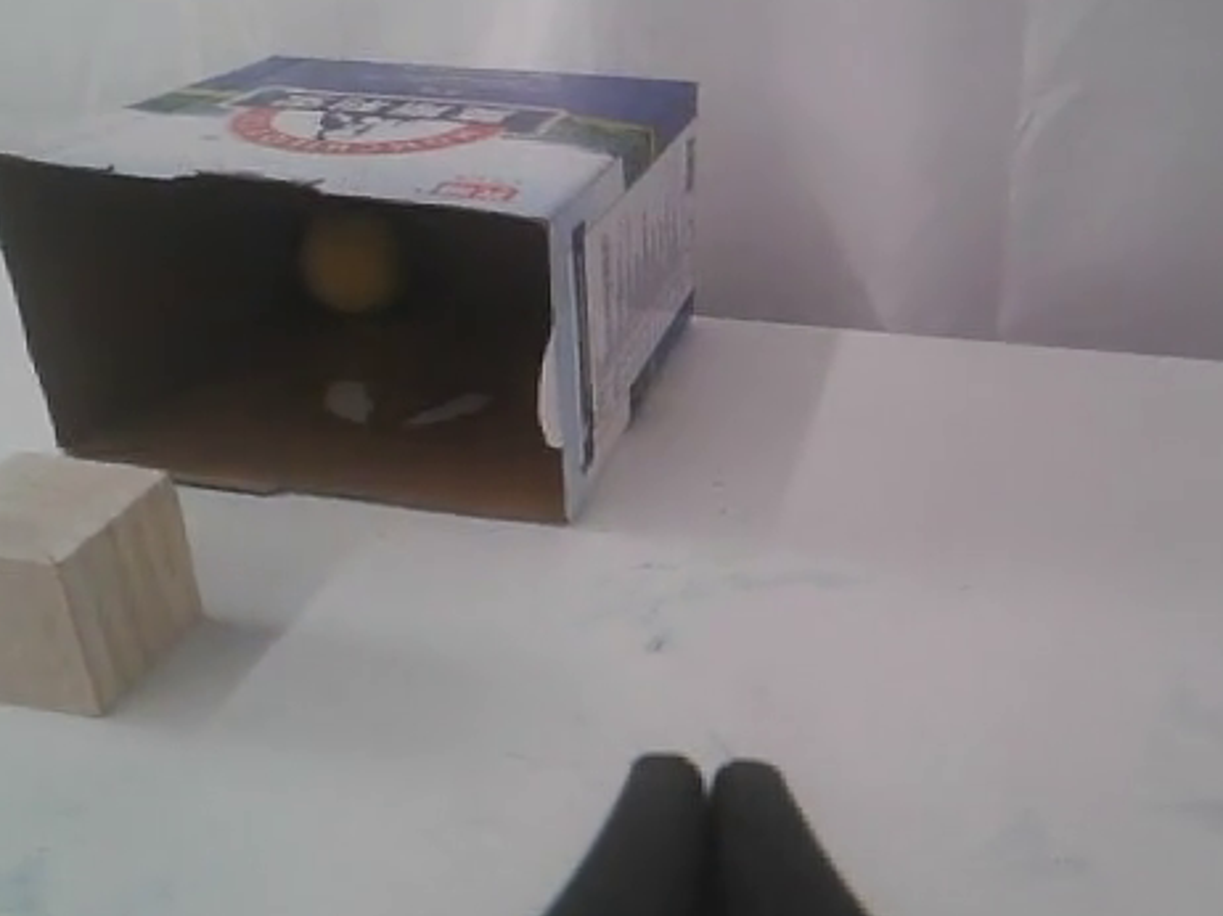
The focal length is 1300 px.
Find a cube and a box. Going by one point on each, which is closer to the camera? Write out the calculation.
Cube: at (48, 578), depth ≈ 40.6 cm
Box: at (334, 276), depth ≈ 70.1 cm
Compare the depths: 40.6 < 70.1
Closer: cube
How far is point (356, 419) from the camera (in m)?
0.62
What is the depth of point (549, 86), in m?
0.65
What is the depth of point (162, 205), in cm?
61.4
